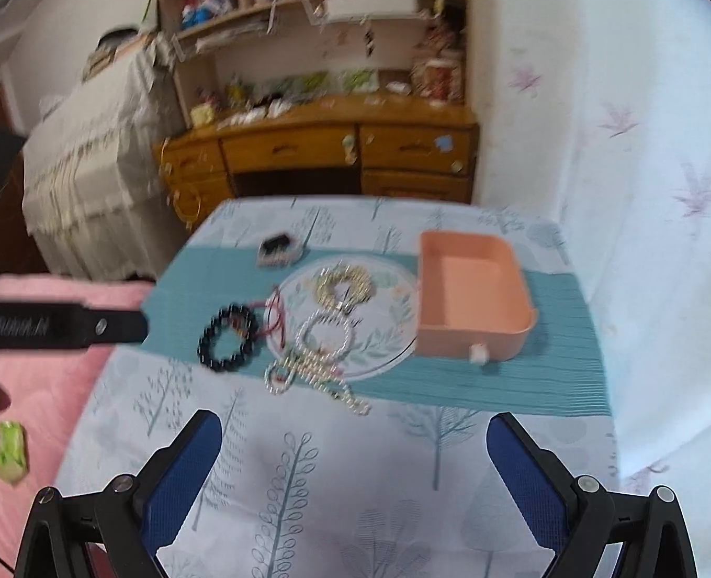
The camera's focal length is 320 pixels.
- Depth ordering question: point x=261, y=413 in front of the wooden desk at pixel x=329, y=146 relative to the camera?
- yes
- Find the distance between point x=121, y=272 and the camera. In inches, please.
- about 60.2 in
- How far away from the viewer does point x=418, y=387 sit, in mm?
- about 336 mm
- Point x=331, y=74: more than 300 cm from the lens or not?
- no
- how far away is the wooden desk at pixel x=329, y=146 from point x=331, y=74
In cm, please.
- about 66.8 cm
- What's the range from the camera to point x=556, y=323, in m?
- about 0.386 m
